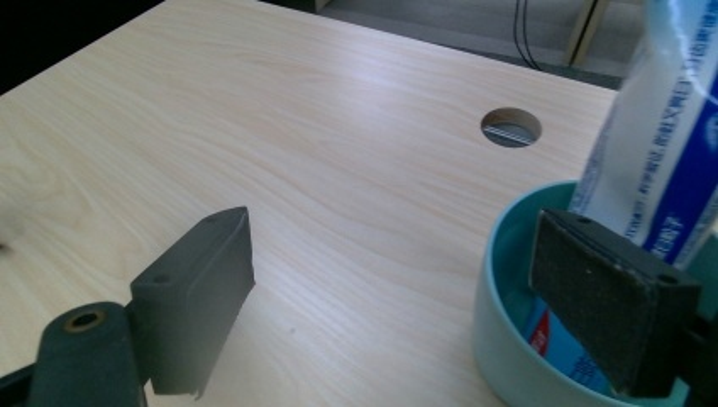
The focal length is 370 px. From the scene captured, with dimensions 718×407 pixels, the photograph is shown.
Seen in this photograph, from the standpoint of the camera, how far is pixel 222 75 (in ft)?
1.368

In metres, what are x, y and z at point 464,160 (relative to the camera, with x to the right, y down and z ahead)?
(0.086, -0.035, 0.299)

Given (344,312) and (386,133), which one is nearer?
(344,312)

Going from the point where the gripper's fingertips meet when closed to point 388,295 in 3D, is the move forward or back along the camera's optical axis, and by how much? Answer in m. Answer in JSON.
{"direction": "forward", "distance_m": 0.127}

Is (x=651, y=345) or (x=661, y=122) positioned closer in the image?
(x=651, y=345)

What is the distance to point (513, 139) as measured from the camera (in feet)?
1.045

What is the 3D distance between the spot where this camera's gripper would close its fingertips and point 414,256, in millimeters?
148

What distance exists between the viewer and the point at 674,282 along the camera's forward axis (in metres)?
0.062

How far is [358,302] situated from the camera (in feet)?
0.785

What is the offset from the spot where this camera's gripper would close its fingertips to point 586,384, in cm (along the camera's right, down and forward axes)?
(7.2, 5.8, 1.7)

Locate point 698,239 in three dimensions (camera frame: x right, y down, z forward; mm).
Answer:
(97, 11, 104)

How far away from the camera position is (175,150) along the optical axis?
35.1cm

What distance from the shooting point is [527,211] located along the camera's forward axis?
158 millimetres

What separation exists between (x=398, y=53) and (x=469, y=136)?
14.5cm

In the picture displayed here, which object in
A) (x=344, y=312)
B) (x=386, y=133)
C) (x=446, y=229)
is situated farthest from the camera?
(x=386, y=133)

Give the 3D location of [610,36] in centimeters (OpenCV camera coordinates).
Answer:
(88.6, -58.5, 128.3)

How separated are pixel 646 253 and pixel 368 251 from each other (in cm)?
19.7

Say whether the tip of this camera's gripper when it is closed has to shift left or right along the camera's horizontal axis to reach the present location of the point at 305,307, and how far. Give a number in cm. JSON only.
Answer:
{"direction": "left", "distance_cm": 4.3}

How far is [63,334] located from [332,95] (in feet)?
1.109

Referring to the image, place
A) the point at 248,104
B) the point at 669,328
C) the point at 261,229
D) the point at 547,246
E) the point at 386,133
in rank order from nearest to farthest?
the point at 669,328, the point at 547,246, the point at 261,229, the point at 386,133, the point at 248,104

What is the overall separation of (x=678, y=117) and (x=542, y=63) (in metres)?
1.443

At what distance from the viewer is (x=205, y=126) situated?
0.366 metres

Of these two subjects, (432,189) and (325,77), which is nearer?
(432,189)

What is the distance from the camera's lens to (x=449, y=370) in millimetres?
209

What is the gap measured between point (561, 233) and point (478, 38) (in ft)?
5.118

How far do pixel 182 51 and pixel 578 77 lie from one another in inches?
51.20

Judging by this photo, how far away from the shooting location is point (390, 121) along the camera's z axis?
33.7 centimetres
